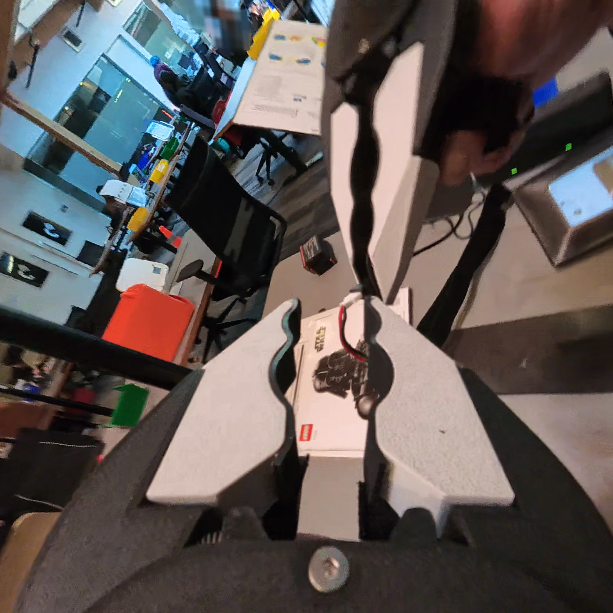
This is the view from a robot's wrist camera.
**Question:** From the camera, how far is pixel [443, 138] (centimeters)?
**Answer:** 14 cm

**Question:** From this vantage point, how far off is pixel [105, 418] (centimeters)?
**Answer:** 422 cm

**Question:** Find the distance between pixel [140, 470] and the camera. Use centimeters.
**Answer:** 7 cm

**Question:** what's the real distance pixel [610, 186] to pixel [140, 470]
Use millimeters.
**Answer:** 397 mm

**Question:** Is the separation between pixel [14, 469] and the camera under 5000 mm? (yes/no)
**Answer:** yes

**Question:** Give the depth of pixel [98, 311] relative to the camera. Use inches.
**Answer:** 97 in

